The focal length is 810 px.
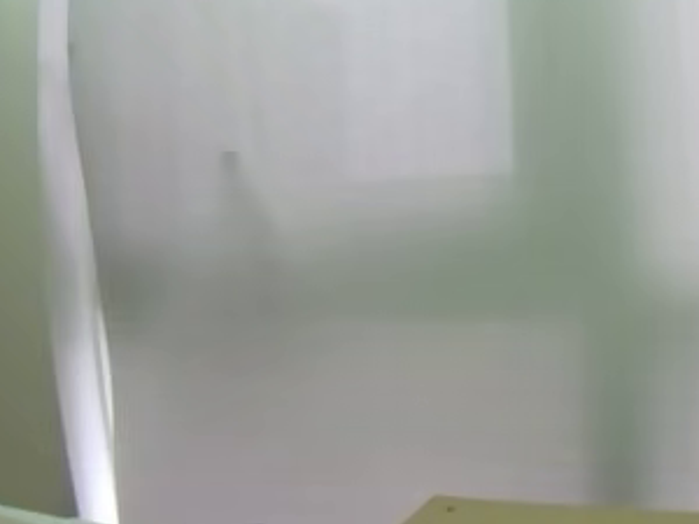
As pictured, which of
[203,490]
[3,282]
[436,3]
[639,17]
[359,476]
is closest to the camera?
[639,17]

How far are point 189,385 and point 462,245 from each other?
305 mm

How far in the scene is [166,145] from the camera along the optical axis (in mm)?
751

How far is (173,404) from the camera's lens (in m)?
0.776

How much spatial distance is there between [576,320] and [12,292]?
0.606 meters

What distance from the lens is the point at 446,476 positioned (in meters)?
0.662

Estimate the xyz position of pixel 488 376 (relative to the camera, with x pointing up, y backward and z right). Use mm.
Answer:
(-93, -641, 112)

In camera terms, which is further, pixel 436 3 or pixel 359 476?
pixel 359 476

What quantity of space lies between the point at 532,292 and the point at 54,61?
553mm

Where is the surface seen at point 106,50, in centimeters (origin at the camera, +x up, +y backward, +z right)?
(21.7, -77.9, -25.3)

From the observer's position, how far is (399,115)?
65.1 centimetres

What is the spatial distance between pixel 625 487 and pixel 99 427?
0.550 m

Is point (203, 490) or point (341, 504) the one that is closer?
point (341, 504)

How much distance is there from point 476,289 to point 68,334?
449 mm

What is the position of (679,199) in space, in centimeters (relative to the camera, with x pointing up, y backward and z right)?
(5.1, -56.8, 24.5)

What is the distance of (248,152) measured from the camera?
2.335 ft

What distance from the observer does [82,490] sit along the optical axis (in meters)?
0.835

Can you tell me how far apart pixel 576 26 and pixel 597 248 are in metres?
0.175

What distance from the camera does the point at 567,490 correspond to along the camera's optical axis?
2.041 ft

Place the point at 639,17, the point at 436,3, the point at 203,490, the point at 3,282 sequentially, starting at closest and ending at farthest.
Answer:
1. the point at 639,17
2. the point at 436,3
3. the point at 203,490
4. the point at 3,282

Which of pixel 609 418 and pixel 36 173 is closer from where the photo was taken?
pixel 609 418

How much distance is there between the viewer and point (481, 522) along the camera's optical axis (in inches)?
21.22

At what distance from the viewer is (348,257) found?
2.227ft
